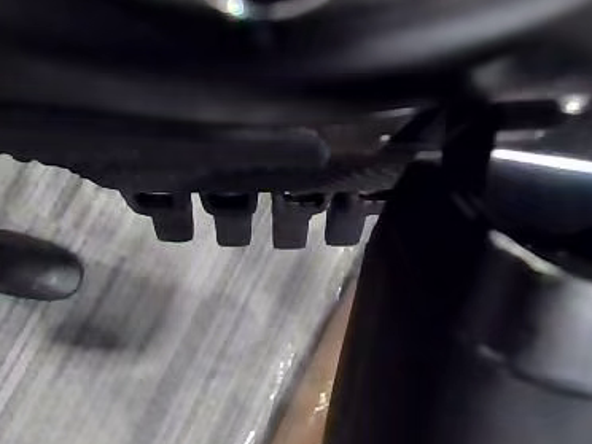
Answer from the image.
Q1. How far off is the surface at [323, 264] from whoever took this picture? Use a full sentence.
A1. The estimated depth of the surface at [323, 264] from the camera is 73.0 cm.

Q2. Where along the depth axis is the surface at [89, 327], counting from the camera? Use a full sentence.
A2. In this image, the depth of the surface at [89, 327] is roughly 56.4 cm.

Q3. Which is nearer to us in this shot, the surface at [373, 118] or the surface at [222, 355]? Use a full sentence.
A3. Of the surface at [373, 118] and the surface at [222, 355], the lower depth value goes to the surface at [373, 118].

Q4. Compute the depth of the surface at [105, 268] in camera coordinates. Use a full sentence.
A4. Along the camera's viewing axis, the surface at [105, 268] is 57.3 cm out.

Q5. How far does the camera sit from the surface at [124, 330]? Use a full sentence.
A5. Looking through the camera, the surface at [124, 330] is about 58.4 cm away.

